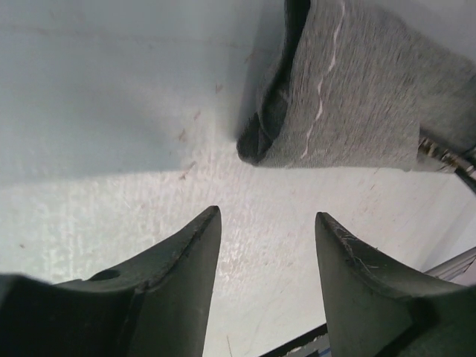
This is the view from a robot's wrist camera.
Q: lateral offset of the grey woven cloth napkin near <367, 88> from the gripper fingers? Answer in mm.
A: right: 49 mm
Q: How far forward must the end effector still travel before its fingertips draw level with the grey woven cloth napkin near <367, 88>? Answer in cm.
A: 5.4 cm
